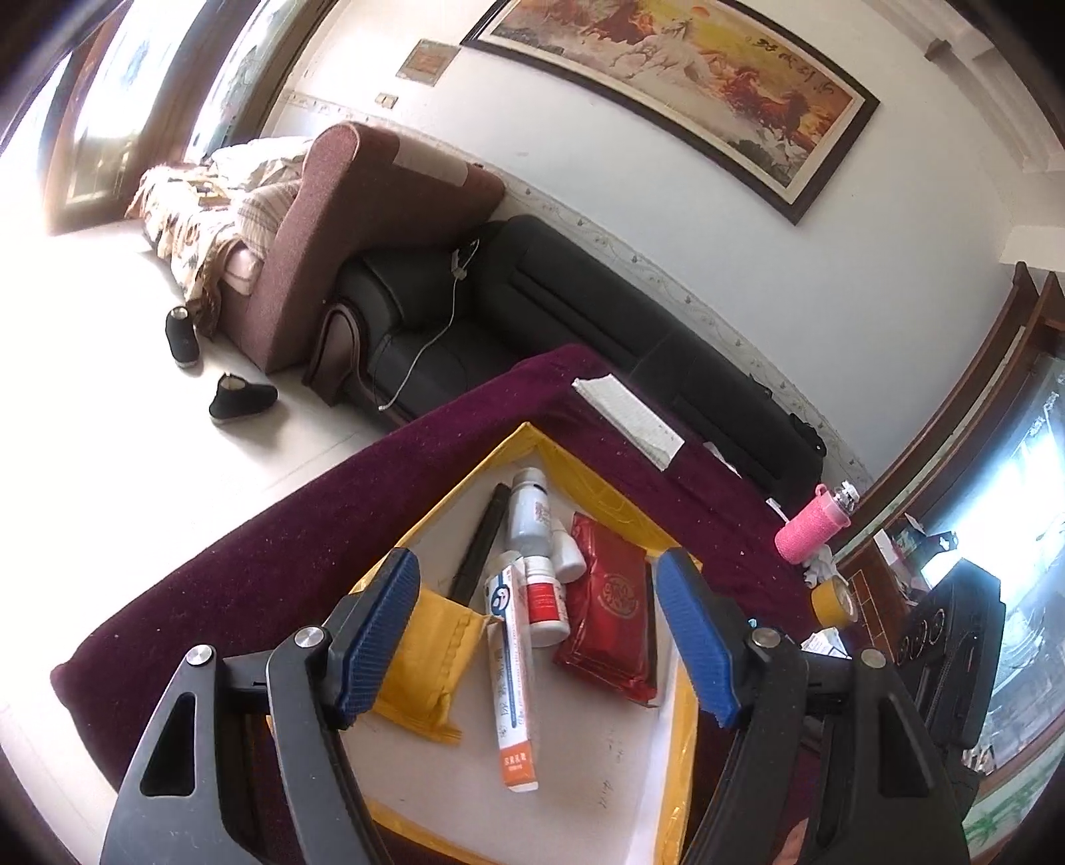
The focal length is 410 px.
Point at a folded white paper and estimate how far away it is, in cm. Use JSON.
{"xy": [630, 419], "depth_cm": 63.9}
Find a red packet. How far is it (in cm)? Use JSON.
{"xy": [616, 612], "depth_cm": 27.7}
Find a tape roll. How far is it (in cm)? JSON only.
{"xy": [833, 602], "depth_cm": 54.3}
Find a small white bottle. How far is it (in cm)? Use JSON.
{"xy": [570, 555], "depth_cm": 29.5}
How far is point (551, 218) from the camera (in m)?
1.63
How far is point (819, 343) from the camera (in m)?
1.48
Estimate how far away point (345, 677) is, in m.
0.06
